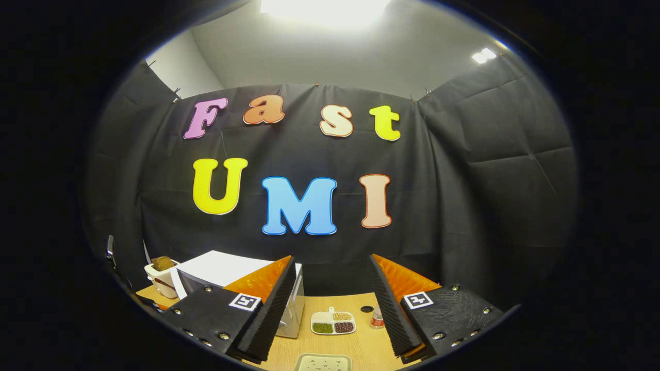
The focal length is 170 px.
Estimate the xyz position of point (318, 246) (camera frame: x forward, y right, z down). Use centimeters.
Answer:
(69.4, -5.5, 29.0)

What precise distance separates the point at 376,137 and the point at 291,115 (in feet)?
1.554

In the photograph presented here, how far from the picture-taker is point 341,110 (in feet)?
2.677

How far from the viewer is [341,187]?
749 mm

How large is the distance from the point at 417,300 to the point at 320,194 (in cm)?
67.6

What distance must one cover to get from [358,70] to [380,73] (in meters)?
0.252

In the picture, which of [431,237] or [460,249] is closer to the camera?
[460,249]

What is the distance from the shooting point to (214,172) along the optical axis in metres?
0.645

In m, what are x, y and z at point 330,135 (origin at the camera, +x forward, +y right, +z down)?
(0.779, -0.002, -0.303)

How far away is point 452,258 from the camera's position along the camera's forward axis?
50.7 centimetres

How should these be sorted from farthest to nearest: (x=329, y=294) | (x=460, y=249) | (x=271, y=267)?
(x=329, y=294) → (x=460, y=249) → (x=271, y=267)

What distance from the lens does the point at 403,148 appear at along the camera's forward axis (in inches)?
32.48

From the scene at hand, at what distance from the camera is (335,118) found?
0.803m

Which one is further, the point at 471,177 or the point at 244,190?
the point at 244,190

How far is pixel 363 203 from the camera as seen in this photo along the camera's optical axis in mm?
754

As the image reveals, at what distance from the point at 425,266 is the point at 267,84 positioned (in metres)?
1.492

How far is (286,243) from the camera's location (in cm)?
67.2

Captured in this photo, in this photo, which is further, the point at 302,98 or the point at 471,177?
the point at 302,98

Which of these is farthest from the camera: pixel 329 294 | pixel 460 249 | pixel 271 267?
pixel 329 294

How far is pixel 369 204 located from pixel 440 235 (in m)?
0.394

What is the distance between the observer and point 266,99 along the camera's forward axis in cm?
75.2

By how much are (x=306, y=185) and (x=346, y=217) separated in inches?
9.52

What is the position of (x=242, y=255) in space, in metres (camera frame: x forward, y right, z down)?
(0.625, -0.407, 0.351)
